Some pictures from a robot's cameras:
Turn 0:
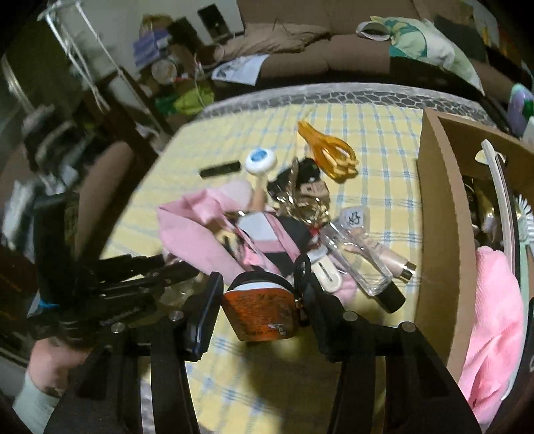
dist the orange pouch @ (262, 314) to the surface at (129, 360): 8.1 cm
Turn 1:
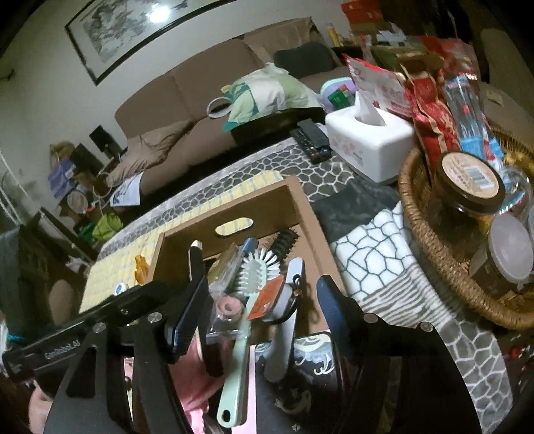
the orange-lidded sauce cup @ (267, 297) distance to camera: 20.1 cm
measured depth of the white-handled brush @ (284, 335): 16.9 cm
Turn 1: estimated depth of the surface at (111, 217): 119.0 cm
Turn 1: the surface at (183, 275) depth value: 30.8 cm
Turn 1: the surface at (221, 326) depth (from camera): 20.0 cm
